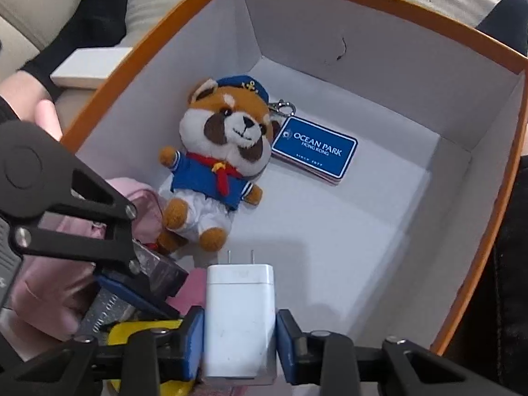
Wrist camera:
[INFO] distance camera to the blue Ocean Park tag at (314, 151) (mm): 248
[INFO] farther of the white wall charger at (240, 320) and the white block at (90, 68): white block
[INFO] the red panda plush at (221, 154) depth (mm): 225
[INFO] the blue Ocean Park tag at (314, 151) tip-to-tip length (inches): 2.3
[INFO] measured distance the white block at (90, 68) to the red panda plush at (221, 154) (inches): 8.2
